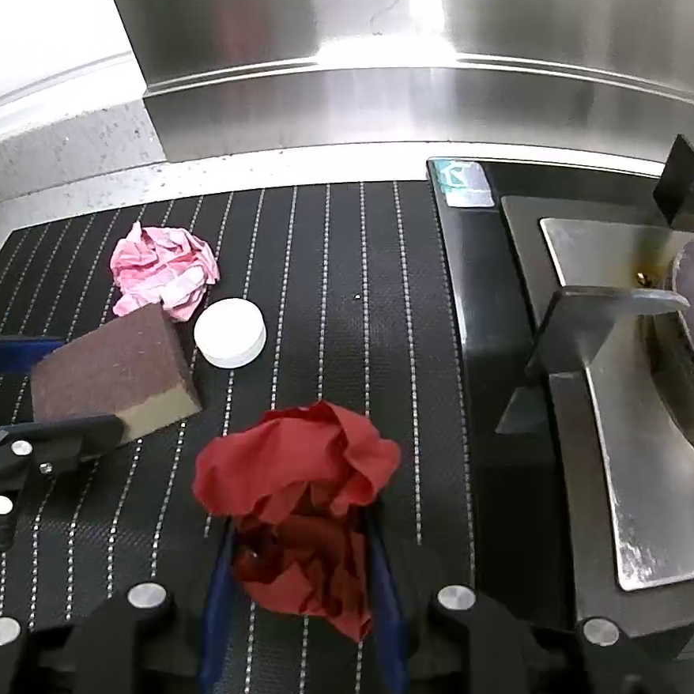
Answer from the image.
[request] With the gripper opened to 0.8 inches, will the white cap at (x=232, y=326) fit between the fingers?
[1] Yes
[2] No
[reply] [2] No
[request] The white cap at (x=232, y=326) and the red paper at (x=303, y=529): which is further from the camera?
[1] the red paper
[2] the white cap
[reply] [2] the white cap
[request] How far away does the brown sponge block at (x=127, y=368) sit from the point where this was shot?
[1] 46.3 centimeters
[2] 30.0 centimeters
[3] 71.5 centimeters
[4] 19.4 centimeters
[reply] [4] 19.4 centimeters
